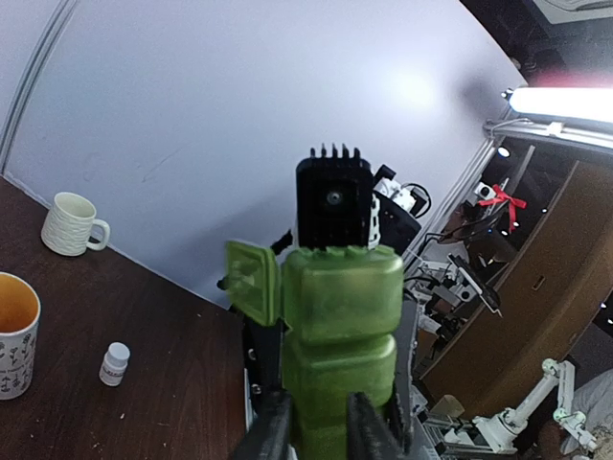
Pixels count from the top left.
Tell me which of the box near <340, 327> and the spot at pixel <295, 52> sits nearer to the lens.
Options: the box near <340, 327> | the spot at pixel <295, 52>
the box near <340, 327>
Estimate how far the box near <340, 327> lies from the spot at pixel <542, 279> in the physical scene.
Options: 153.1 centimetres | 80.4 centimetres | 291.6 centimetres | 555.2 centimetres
291.6 centimetres
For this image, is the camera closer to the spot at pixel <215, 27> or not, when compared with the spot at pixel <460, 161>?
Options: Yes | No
Yes
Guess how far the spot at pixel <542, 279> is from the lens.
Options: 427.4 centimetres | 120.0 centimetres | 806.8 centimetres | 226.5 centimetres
226.5 centimetres
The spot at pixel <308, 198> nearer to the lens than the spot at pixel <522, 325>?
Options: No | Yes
Yes
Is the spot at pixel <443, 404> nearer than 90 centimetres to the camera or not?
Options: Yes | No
No
